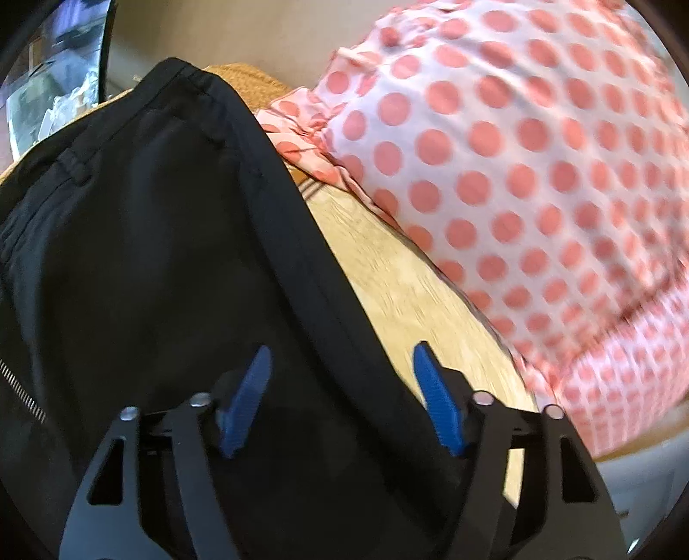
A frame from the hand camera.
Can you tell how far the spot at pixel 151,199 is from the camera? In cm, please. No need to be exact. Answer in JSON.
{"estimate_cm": 12}

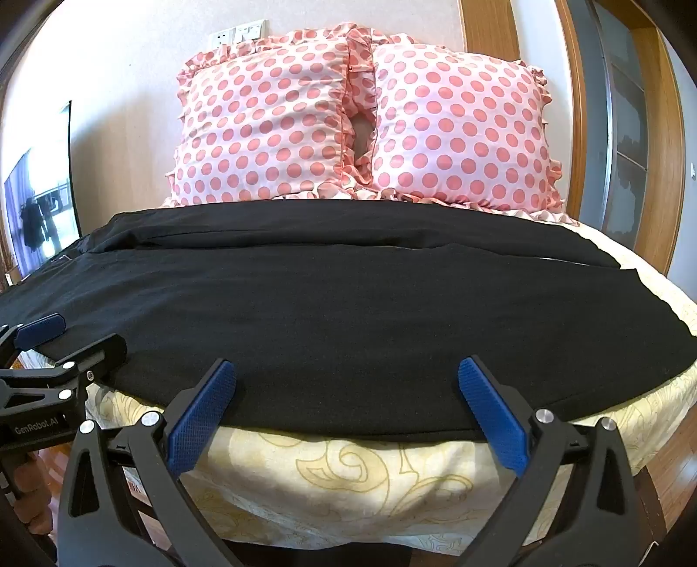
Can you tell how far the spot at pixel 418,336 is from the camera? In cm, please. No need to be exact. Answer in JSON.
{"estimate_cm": 13}

